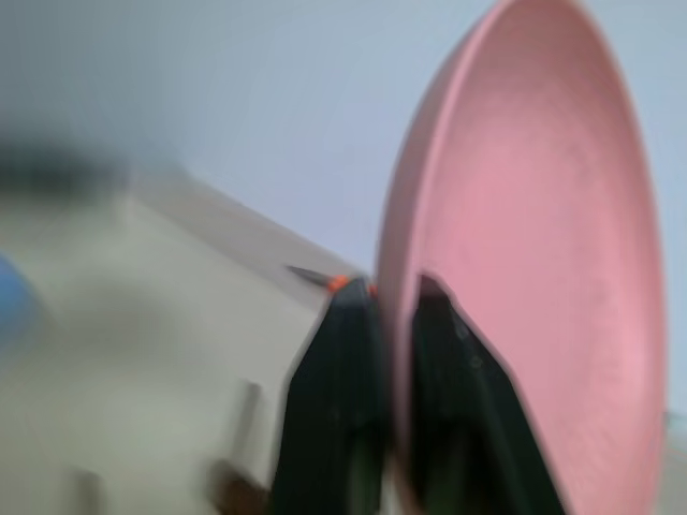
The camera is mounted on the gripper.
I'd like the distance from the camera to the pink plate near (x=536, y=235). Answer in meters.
The pink plate near (x=536, y=235) sits about 0.163 meters away.

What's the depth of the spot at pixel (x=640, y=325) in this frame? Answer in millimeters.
Approximately 196 millimeters.

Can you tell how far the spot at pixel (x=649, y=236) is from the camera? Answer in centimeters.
19.4 centimeters, roughly.

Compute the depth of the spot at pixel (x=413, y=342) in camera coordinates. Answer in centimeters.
Roughly 6.9 centimeters from the viewpoint.

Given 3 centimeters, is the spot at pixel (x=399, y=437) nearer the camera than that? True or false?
false

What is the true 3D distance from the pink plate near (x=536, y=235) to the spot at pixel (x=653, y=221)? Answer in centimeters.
Around 7.7 centimeters, point to point.

